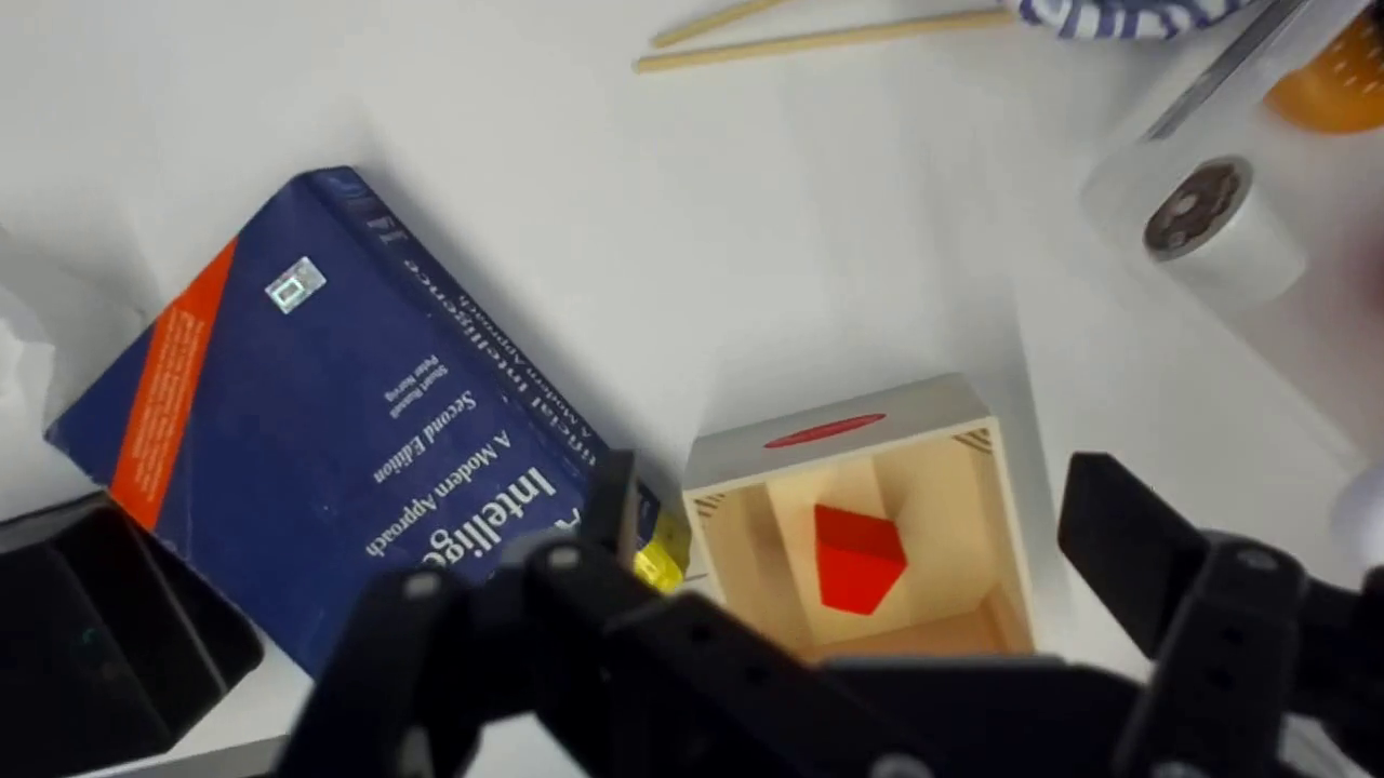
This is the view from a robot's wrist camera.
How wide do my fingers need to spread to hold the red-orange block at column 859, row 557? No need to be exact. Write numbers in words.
Forty-two millimetres

